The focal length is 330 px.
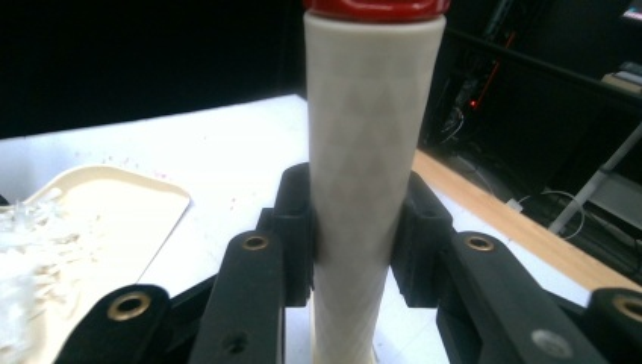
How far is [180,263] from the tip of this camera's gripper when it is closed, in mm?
202

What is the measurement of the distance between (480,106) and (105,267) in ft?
6.471

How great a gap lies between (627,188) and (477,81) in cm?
83.3

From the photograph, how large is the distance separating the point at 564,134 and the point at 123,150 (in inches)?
65.81

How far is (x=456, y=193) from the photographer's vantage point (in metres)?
0.451

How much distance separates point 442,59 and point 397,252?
146.3cm

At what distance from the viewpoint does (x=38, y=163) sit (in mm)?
323

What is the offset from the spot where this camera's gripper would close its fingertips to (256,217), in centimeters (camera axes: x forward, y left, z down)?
(20.7, 7.1, 2.8)

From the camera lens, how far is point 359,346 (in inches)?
4.56

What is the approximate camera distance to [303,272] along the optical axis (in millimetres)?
80

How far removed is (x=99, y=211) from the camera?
287mm

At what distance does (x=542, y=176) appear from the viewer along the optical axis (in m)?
1.543

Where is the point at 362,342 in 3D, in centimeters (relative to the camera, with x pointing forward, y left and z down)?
(11.5, -1.5, 5.6)

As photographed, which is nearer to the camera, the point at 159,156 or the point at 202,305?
the point at 202,305

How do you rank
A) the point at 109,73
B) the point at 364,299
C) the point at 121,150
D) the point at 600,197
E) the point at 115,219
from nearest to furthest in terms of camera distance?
the point at 364,299 < the point at 115,219 < the point at 121,150 < the point at 109,73 < the point at 600,197

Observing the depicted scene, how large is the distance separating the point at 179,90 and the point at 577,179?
1.603m

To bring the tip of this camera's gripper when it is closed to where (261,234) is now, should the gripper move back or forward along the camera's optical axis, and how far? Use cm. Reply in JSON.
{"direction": "back", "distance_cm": 3.7}

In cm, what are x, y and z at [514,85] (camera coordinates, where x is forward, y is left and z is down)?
(164.3, -97.2, -48.2)

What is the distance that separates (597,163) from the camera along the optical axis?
4.296 ft

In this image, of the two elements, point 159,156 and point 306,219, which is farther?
point 159,156

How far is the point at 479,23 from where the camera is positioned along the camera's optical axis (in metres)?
1.589

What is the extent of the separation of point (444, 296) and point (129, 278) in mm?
245

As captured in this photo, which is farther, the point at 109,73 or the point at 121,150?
the point at 109,73

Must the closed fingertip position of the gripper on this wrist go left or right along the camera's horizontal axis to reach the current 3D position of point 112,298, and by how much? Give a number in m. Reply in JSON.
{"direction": "left", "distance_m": 0.047}

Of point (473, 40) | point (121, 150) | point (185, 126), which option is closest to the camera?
point (121, 150)

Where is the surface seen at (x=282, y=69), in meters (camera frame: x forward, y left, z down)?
(1.347, 0.156, -0.461)

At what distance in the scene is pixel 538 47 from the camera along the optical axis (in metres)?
1.568
